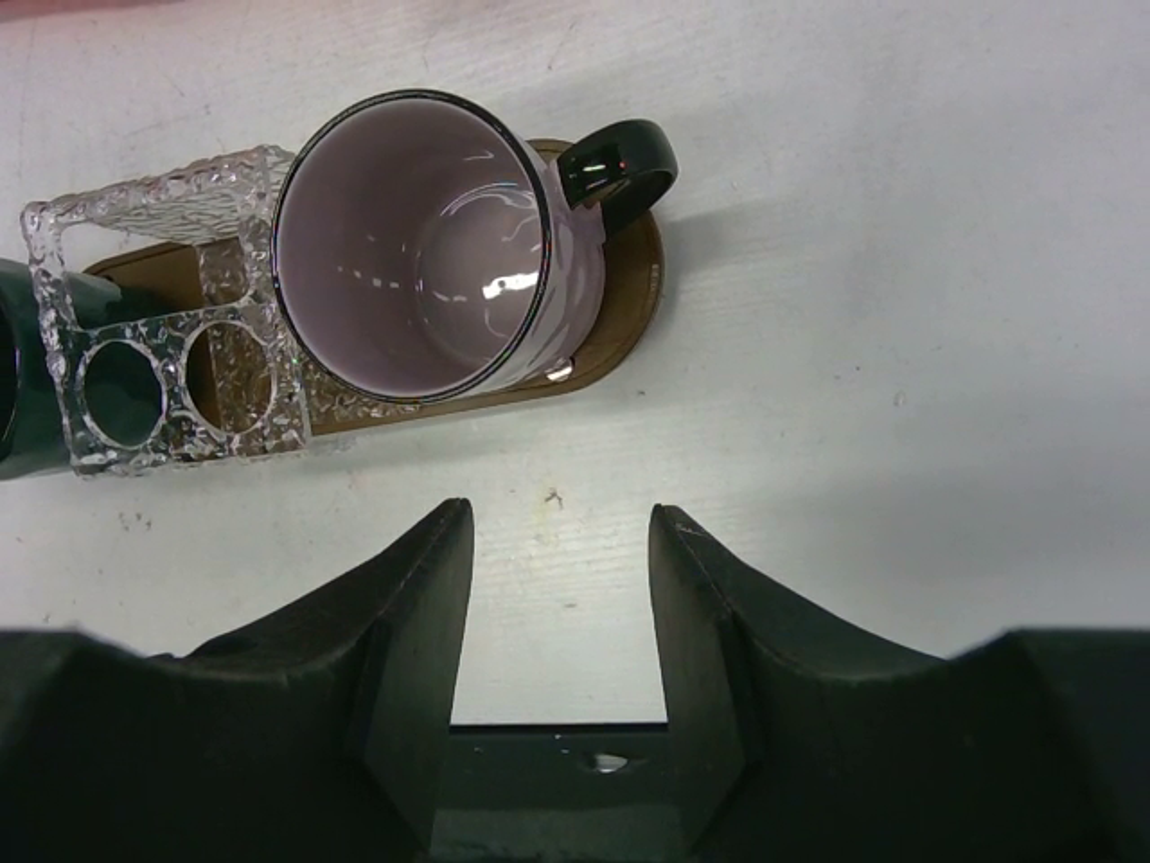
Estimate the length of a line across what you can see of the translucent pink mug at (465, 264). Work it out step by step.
Physical span: about 7.8 cm
Edge pixels: (447, 398), (487, 111)
Apparent span = sqrt((487 - 447)^2 + (398 - 111)^2) = 290 px
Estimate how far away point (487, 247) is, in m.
0.272
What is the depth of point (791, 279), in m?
0.279
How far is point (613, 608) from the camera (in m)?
0.313
